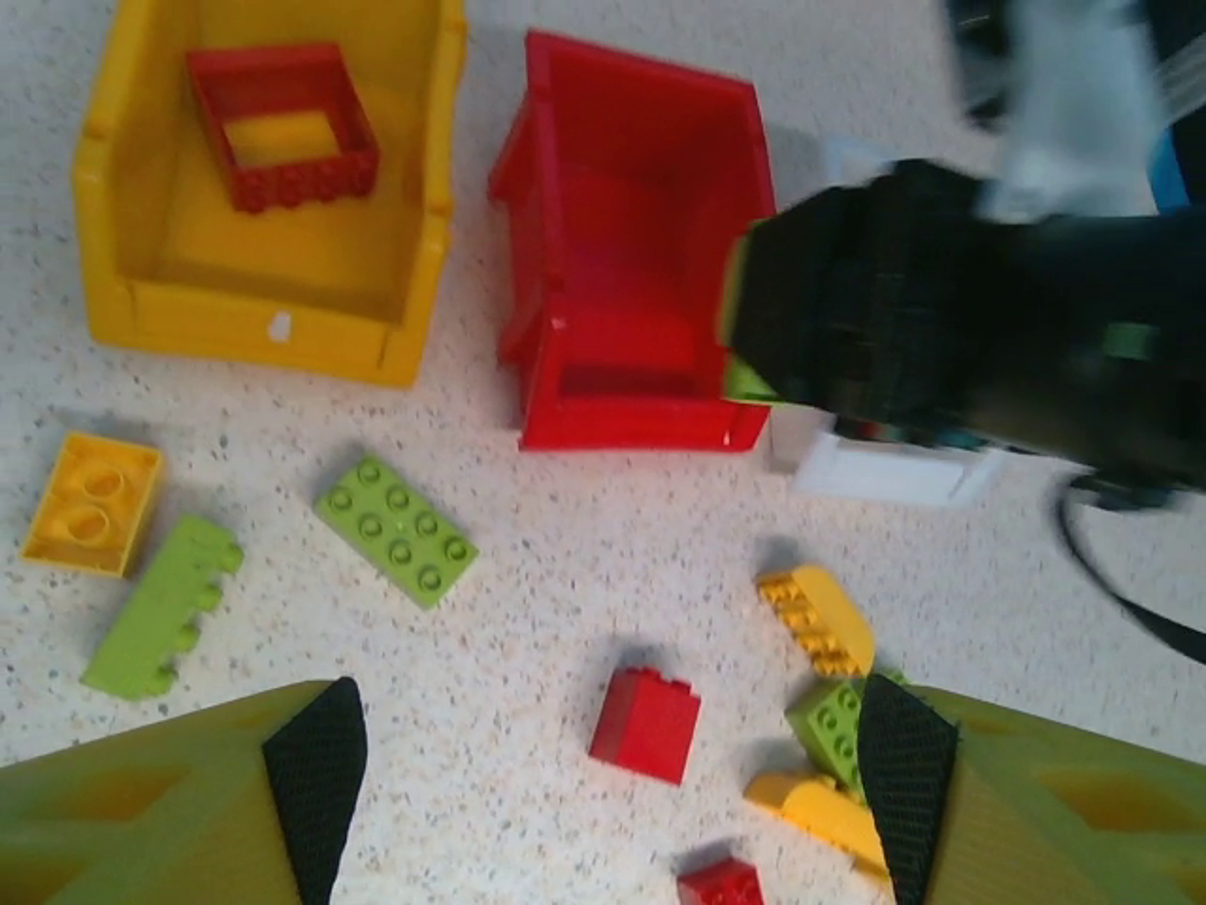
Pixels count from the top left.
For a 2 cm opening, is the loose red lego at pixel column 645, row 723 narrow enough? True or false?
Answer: false
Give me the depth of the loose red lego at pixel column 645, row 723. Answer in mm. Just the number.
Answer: 309
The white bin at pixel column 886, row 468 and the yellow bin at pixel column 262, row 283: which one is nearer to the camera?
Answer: yellow bin
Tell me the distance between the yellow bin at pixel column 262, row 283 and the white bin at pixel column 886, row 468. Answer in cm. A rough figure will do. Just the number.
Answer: 31
